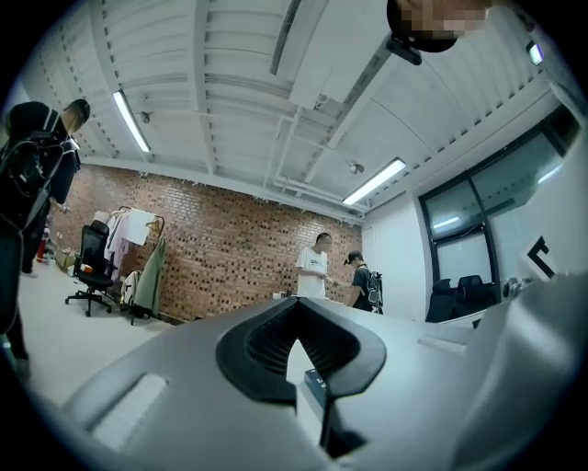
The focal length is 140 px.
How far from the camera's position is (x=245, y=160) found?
7.123 ft

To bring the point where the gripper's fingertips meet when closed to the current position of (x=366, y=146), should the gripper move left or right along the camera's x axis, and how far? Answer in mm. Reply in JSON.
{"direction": "right", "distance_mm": 975}

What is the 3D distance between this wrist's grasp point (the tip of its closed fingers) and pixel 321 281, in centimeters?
172.9

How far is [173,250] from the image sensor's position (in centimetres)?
174.0

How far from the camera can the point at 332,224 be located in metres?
2.794

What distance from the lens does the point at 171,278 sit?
162.6 centimetres

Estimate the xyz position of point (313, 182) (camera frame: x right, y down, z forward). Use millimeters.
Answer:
(350, -948, 2515)

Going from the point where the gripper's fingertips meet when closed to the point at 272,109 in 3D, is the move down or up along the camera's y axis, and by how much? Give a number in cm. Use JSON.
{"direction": "up", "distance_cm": 153.4}

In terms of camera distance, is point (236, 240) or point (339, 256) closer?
point (236, 240)

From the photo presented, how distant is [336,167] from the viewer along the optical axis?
2089 millimetres

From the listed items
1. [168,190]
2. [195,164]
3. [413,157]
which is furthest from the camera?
[195,164]

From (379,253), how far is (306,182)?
6.189ft

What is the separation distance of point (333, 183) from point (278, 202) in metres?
1.091

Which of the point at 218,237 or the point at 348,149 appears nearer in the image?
the point at 348,149

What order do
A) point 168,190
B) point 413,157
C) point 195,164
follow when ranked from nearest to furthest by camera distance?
point 413,157 → point 168,190 → point 195,164

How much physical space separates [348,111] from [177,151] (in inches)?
113.47

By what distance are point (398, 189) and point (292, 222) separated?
6.589 feet

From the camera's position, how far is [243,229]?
219.3cm

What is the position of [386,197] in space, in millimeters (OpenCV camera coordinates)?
(1733, -676, 2320)

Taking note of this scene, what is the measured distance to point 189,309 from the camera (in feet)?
5.245

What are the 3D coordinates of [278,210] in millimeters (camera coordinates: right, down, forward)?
(-298, -413, 2497)

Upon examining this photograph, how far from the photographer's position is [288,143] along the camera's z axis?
151.7 centimetres

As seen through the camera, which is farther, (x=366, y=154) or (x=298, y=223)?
(x=298, y=223)

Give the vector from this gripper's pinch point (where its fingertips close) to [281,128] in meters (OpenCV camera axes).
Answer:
(-0.184, -1.411, 1.437)

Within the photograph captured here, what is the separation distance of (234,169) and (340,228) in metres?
2.425

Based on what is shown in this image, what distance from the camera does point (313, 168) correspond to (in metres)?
1.973

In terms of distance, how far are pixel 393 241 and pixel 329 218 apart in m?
1.305
